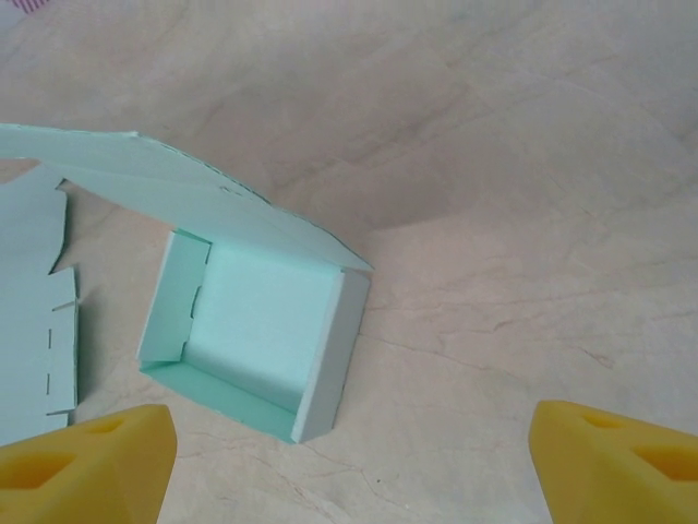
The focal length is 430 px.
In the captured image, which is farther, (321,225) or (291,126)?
(291,126)

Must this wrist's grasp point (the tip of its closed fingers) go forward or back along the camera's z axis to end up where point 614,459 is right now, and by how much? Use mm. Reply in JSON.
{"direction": "back", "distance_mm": 27}

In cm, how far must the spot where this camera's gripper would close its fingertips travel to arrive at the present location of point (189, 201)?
15.8

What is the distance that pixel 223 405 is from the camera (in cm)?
28.5

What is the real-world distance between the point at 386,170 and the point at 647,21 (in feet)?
0.537

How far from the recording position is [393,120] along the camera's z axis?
29.4 centimetres

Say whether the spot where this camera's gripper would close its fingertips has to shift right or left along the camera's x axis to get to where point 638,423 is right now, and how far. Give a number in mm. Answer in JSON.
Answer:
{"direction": "right", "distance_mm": 52}

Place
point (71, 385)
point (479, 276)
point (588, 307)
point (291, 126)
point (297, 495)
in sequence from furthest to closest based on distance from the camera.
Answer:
point (71, 385), point (291, 126), point (297, 495), point (479, 276), point (588, 307)

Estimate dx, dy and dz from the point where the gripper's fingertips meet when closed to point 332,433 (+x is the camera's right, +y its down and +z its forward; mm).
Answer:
(-9, 75, 183)

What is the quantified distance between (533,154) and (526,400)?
13.8cm

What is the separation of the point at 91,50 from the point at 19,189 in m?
0.188

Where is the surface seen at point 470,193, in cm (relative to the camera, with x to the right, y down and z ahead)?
(7.7, -4.2, 26.1)

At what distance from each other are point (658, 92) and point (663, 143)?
0.029 meters

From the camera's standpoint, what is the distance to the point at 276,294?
0.313m

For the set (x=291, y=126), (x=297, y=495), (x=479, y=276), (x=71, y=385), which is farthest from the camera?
(x=71, y=385)

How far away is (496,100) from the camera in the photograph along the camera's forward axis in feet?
0.863

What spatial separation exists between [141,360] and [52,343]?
0.622 feet

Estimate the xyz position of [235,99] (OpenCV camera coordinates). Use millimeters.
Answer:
(-94, -141, 369)

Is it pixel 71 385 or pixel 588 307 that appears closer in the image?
pixel 588 307

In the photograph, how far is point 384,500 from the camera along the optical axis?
9.95 inches

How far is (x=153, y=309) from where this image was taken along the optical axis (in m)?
0.313

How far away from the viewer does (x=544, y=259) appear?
23.5cm

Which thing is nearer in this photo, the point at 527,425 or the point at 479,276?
the point at 527,425

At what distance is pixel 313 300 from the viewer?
29.8 centimetres

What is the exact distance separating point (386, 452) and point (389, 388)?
3.8 cm

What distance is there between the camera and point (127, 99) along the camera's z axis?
44.5 cm

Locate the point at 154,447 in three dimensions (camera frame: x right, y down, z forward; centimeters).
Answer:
(-3.8, 3.7, 8.5)
